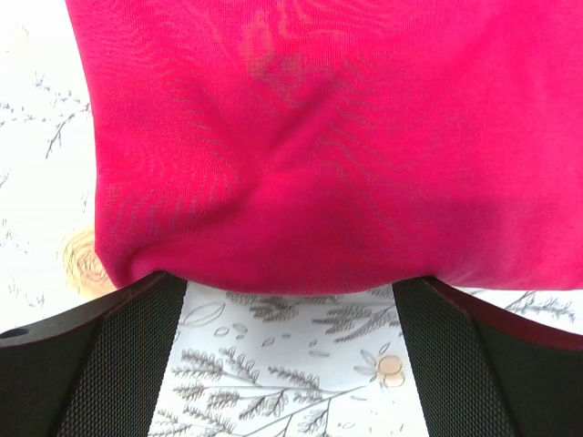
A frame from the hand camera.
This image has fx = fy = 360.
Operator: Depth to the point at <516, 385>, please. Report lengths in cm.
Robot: 6.7 cm.
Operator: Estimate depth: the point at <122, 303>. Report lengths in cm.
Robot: 9.6 cm.
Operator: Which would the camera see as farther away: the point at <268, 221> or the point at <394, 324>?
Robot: The point at <394, 324>.
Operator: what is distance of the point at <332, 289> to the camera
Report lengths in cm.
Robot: 14.0 cm.
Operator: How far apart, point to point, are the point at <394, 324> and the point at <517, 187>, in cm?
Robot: 7.5 cm.
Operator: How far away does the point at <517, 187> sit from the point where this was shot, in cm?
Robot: 13.2 cm.
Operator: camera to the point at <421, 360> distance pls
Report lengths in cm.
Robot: 11.6 cm.
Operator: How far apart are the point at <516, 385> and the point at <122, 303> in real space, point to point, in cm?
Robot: 9.3 cm.
